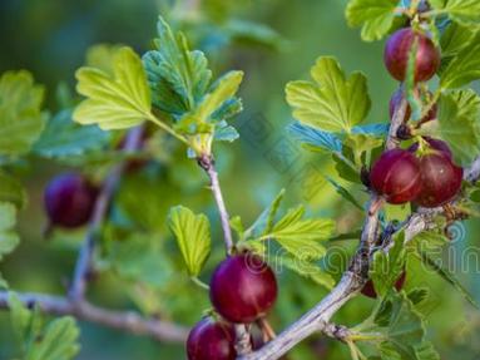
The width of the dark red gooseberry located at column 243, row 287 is 0.015 meters.
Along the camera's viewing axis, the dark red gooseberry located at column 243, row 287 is 0.291 meters out.
